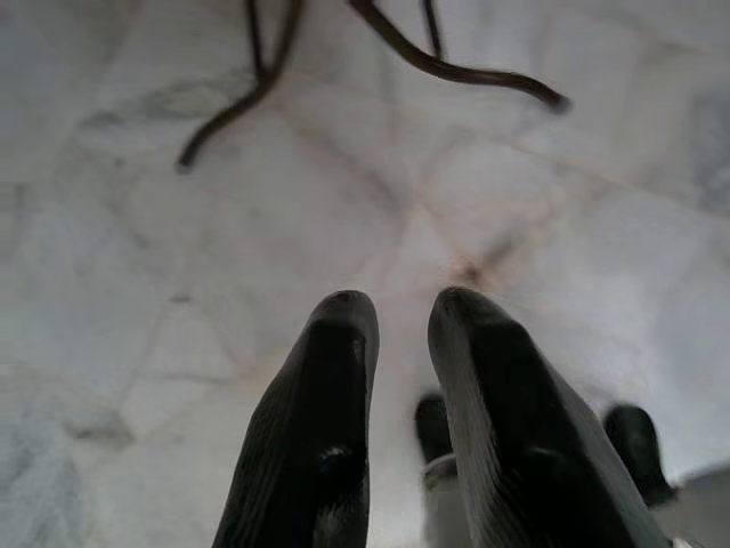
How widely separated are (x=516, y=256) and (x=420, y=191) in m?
0.187

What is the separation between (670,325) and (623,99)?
408 millimetres

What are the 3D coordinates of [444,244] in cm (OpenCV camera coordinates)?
(12.1, -4.6, 73.5)

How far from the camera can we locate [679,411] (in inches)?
25.50

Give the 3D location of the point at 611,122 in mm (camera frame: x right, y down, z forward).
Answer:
(423, -262, 796)

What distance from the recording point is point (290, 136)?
0.836 meters

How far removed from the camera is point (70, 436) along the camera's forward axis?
76.6cm

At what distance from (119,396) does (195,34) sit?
26.53 inches

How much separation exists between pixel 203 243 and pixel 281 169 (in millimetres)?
190

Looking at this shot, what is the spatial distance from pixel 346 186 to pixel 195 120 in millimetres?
313

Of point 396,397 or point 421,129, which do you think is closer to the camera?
point 396,397

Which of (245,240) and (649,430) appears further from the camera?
(245,240)

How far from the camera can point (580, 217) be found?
2.381ft

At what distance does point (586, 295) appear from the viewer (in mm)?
693

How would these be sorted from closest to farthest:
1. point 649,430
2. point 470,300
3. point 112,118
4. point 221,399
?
point 470,300 → point 649,430 → point 221,399 → point 112,118

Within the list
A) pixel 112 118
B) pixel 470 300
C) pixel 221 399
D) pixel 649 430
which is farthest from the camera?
pixel 112 118

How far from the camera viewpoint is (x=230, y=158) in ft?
2.751

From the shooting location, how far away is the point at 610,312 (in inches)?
26.94

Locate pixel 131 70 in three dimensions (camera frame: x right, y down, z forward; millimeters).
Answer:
(-448, -388, 875)

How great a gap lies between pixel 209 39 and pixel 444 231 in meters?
0.580

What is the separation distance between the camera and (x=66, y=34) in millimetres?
902

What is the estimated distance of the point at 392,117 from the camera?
0.815 m

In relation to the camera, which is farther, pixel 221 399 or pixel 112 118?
pixel 112 118
